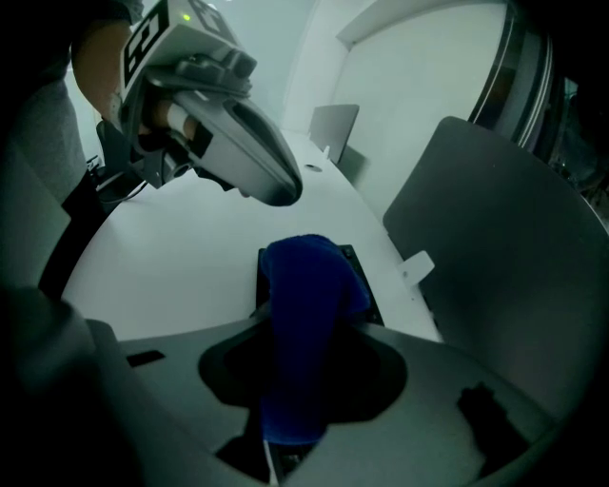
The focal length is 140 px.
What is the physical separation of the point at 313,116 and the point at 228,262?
1.131m

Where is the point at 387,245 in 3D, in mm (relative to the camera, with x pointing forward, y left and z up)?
(264, -163, -7)

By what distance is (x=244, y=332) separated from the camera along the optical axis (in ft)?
0.200

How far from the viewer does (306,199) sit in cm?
31.6

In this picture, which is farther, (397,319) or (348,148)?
(348,148)

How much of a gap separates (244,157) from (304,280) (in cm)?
8.1

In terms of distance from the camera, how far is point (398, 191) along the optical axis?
0.436 m

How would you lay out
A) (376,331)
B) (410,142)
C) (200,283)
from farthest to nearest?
(410,142) → (200,283) → (376,331)

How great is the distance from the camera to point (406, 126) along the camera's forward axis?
0.362 metres

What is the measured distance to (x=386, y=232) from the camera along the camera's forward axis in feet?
0.969

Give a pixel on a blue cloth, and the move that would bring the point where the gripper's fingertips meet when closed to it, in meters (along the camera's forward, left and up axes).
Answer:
[304,315], offset (-0.031, -0.006, 0.012)

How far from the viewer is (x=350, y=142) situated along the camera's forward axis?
2.249ft

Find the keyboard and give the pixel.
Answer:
(360, 279)

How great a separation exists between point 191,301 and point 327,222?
0.247m

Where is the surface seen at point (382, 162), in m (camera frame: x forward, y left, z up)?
(0.495, -0.307, 0.324)

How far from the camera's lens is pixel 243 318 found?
5.18 inches

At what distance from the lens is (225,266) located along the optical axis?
167 millimetres

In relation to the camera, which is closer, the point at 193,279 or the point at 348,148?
the point at 193,279

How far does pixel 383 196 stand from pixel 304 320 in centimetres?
56.7
